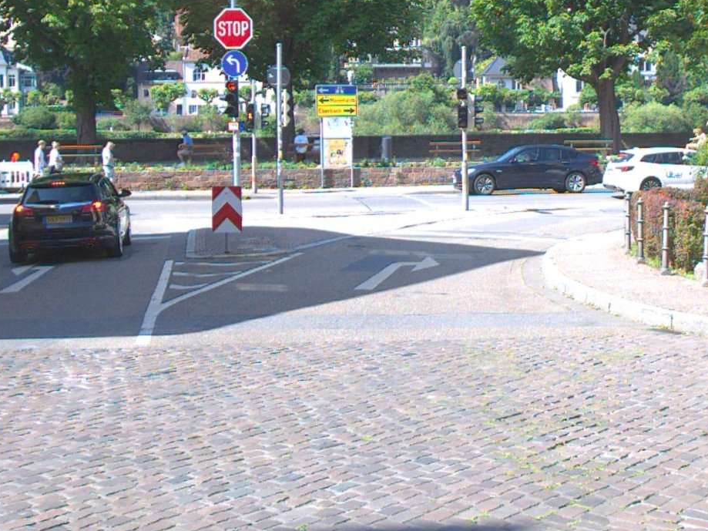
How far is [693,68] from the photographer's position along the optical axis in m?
51.6

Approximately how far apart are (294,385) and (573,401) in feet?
6.59

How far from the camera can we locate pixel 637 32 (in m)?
50.3

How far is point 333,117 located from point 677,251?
30.1 metres

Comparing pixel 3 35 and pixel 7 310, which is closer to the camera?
pixel 7 310

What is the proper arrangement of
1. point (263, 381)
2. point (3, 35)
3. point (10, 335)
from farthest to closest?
point (3, 35) → point (10, 335) → point (263, 381)

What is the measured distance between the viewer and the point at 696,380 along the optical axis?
891cm

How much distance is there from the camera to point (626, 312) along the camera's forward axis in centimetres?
1304

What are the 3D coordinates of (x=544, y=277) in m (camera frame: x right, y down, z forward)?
(2.65, 0.15, 17.21)

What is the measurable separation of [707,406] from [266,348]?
4.12 meters

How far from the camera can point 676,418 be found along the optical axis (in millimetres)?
7476

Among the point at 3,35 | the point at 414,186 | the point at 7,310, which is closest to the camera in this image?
the point at 7,310

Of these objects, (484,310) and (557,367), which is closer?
(557,367)

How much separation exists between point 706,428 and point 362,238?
16.8 meters

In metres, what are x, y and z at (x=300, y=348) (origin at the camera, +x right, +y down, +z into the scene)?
(-0.45, 0.68, 10.78)

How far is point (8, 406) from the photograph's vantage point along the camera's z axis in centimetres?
842

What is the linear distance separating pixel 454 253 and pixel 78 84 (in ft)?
104

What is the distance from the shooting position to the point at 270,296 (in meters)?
15.0

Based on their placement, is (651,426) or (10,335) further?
(10,335)

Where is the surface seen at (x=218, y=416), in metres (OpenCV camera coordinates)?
(-0.82, 0.88, 7.76)

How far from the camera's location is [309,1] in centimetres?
5053

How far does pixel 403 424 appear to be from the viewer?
24.9 feet

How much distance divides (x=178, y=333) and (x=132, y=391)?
330cm
